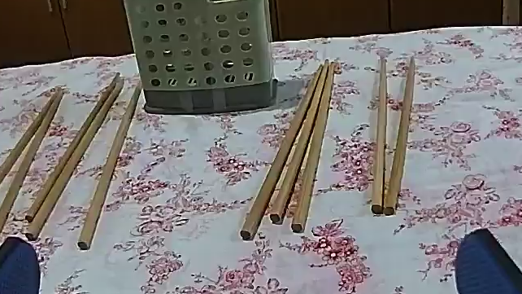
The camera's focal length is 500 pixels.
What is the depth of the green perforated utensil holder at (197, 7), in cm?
46.0
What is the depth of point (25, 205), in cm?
36.2
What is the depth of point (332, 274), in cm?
26.9
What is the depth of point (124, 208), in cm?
34.8
